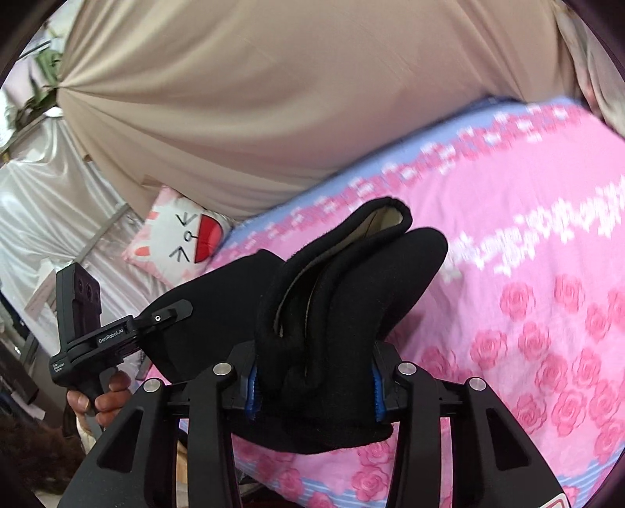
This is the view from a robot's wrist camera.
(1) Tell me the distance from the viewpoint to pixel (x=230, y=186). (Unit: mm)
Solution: The depth is 669 millimetres.
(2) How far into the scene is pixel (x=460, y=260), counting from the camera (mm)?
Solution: It's about 219 millimetres away.
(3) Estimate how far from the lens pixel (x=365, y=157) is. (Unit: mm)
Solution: Depth: 560 millimetres.
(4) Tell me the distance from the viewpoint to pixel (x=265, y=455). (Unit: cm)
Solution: I'd say 19.4 centimetres.
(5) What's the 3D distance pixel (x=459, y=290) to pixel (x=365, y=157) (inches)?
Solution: 18.3 inches or so.
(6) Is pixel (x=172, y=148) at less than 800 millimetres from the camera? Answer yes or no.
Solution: yes
